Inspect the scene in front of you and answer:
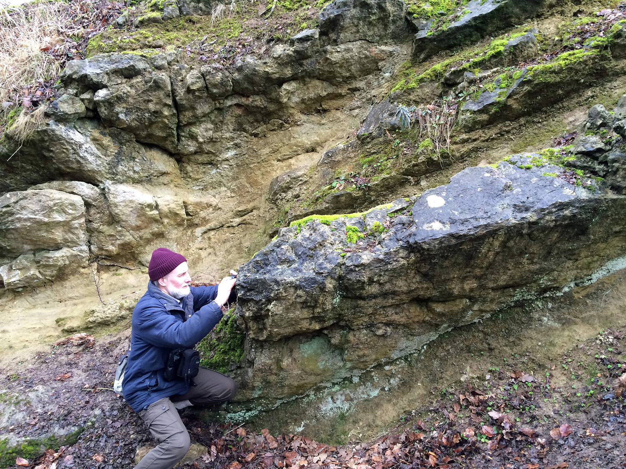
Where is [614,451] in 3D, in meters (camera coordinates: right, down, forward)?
(2.72, 1.96, 3.02)

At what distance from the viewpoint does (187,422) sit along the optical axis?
4410 mm

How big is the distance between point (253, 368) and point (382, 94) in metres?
5.86

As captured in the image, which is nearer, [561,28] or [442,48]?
[561,28]

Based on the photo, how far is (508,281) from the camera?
13.3 feet

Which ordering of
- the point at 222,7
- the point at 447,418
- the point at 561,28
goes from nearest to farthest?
the point at 447,418 < the point at 561,28 < the point at 222,7

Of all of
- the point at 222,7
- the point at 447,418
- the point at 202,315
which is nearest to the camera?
the point at 202,315

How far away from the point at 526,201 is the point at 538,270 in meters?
0.93

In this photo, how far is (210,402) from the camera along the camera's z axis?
414cm

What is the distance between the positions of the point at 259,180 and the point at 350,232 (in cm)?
425

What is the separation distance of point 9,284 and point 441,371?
26.2 ft

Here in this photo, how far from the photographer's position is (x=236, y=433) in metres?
4.41

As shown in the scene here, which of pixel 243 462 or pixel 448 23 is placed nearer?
pixel 243 462

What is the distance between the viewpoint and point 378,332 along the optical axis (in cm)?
422

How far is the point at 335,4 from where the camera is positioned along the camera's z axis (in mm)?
7020

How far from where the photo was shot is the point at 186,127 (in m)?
7.38

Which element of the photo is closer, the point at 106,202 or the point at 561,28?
the point at 561,28

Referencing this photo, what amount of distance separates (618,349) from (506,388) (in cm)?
127

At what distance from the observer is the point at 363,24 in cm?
707

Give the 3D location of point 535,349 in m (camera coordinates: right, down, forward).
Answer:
(2.69, 1.39, 4.05)

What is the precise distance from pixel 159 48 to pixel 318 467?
856 centimetres

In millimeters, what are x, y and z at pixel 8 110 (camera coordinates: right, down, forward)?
(-6695, -2738, 7367)

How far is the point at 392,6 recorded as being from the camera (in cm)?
693
